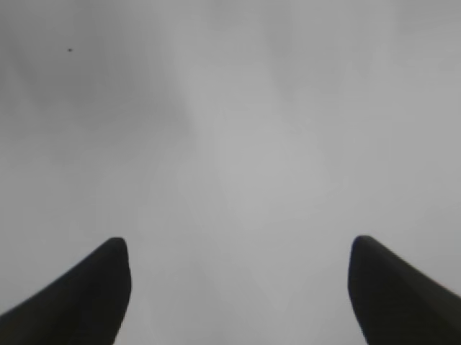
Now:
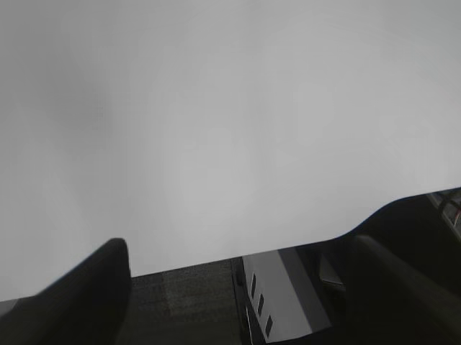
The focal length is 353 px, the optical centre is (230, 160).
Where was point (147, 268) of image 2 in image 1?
out of view
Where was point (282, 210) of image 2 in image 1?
out of view
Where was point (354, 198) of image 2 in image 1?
out of view
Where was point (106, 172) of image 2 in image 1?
out of view
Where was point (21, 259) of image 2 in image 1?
out of view
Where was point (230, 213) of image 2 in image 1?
out of view
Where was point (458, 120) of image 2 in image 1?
out of view
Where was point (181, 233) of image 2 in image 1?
out of view
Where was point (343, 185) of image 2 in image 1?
out of view
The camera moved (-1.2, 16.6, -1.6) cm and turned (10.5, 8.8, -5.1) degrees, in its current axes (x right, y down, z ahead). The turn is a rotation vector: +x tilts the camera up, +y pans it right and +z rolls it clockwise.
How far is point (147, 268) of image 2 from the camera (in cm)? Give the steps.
Same point in image 1: out of view, so can't triangulate
Depth ≈ 25.2 cm
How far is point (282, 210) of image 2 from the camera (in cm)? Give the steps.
Same point in image 1: out of view, so can't triangulate
Depth ≈ 24.4 cm
